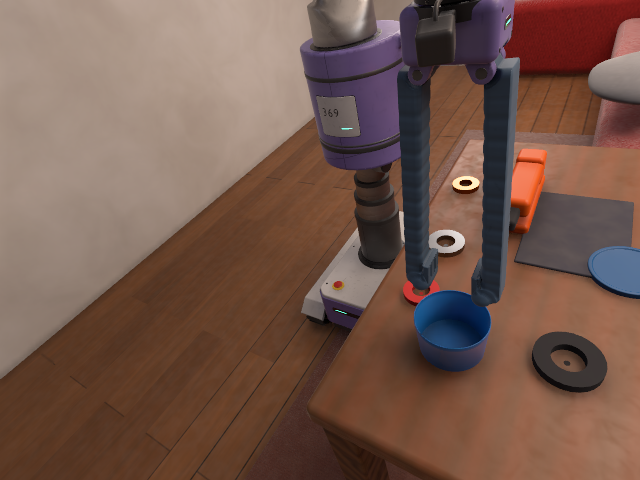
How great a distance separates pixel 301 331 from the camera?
164.8cm

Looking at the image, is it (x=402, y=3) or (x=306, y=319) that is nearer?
(x=306, y=319)

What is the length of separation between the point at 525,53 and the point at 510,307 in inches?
124.46

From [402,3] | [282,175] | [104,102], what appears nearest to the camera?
[104,102]

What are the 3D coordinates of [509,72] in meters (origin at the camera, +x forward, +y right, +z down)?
(0.302, 0.147, -0.130)

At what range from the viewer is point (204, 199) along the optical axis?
8.529ft

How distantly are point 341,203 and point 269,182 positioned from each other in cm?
64.1

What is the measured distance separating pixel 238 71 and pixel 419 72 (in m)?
2.584

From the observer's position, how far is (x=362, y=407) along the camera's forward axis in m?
0.533

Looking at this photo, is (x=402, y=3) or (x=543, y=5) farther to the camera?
(x=402, y=3)

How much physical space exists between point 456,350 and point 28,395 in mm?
1947

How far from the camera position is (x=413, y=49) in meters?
0.315

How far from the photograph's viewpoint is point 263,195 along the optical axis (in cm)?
258.6

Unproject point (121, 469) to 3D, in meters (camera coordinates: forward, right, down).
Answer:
(1.351, -0.689, 0.797)

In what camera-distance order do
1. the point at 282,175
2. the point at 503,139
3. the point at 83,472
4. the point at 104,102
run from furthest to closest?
the point at 282,175, the point at 104,102, the point at 83,472, the point at 503,139

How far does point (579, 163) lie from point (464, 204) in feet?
0.909

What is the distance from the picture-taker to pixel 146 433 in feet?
4.712

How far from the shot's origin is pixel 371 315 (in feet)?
2.135

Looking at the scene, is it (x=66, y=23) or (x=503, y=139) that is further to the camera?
(x=66, y=23)

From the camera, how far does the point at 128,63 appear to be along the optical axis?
201.0cm

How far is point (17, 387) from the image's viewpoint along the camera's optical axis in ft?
5.717

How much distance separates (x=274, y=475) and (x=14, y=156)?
1677 mm

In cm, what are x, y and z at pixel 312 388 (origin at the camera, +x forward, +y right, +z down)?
(142.6, -2.7, 54.4)
